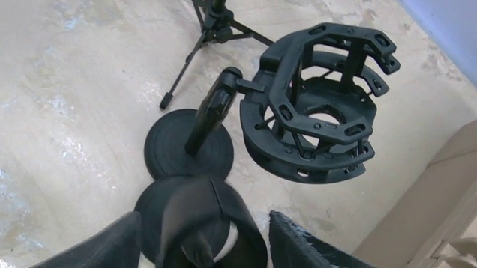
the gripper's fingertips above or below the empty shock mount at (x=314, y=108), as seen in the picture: below
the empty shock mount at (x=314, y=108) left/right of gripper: right
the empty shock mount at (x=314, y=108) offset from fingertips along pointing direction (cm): 12
